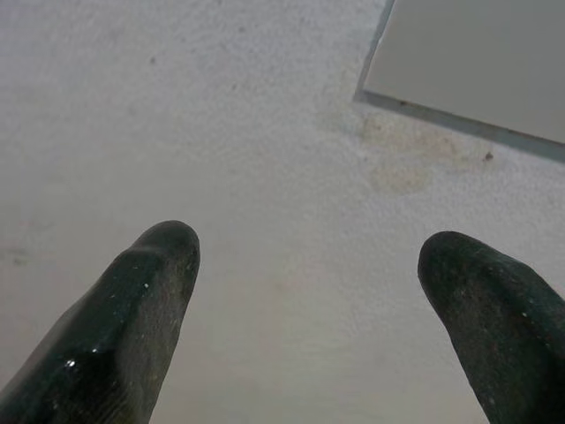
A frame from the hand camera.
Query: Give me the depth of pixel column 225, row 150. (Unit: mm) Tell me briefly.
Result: Seen from the camera, pixel column 225, row 150 lies at a depth of 214 mm.
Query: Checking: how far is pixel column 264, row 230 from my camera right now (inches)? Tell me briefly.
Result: Looking through the camera, pixel column 264, row 230 is about 9.5 in away.
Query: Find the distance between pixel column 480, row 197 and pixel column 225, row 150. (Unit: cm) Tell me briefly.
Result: Pixel column 480, row 197 and pixel column 225, row 150 are 16.5 cm apart.
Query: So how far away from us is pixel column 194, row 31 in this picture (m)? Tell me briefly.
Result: The depth of pixel column 194, row 31 is 0.182 m.
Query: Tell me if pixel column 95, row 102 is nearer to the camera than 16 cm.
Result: Nope.
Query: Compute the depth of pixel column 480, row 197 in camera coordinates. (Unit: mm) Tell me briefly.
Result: Pixel column 480, row 197 is at a depth of 230 mm.
